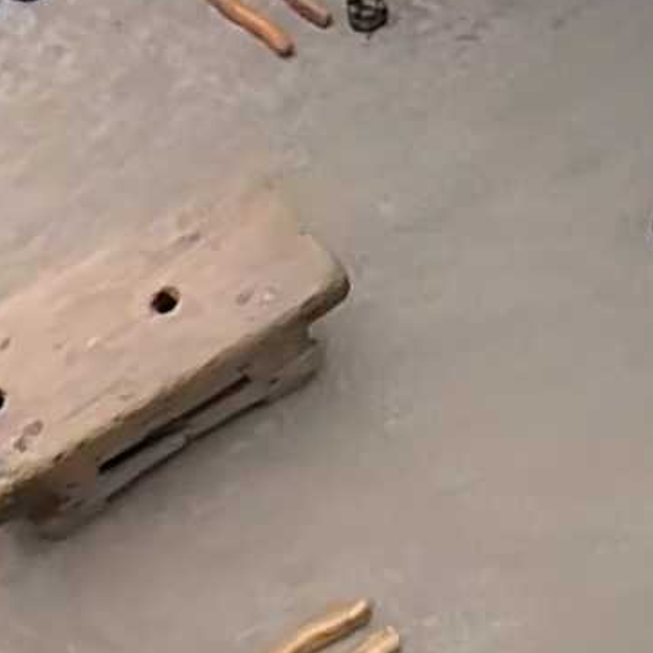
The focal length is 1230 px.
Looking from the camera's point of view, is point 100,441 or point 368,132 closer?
point 100,441

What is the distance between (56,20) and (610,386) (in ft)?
1.64

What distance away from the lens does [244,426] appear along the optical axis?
809 millimetres

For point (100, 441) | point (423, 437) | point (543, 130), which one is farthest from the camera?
point (543, 130)

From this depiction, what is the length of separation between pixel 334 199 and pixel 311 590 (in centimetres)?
27.7

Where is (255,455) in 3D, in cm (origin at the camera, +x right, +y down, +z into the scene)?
(-4.5, 8.3, 79.7)

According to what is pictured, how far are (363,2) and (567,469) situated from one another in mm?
402

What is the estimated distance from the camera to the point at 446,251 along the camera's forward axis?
84.8 centimetres

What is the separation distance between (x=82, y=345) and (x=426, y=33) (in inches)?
15.17

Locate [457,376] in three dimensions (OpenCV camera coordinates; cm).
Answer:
(8.6, 3.3, 80.6)

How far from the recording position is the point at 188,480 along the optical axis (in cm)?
79.2

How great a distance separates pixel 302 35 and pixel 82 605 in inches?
17.73

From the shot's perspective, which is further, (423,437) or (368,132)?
(368,132)

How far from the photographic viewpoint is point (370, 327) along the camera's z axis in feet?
2.71

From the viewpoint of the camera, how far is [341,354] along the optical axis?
0.81 metres

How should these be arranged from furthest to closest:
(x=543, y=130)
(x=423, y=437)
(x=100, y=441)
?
(x=543, y=130), (x=423, y=437), (x=100, y=441)

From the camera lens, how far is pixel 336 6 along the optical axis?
3.114 ft

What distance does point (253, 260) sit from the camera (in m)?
0.73

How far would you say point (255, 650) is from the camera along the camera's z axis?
74.1cm

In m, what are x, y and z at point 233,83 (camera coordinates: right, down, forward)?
(-0.068, -0.181, 0.926)

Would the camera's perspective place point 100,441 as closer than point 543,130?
Yes

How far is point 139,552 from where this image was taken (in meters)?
0.76

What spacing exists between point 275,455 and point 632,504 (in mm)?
228
